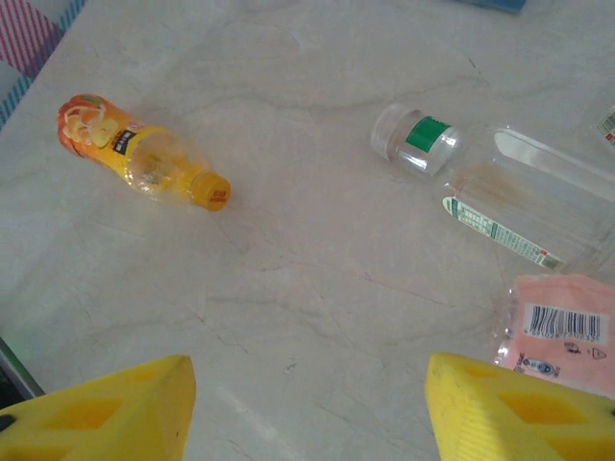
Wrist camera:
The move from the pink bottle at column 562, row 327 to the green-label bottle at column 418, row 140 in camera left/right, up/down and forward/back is 5.1cm to the left, 10.9cm up and 6.7cm forward.
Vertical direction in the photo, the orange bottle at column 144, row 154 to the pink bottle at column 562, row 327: down.
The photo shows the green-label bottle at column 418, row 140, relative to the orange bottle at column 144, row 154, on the right.
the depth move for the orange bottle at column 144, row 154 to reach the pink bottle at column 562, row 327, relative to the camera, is closer
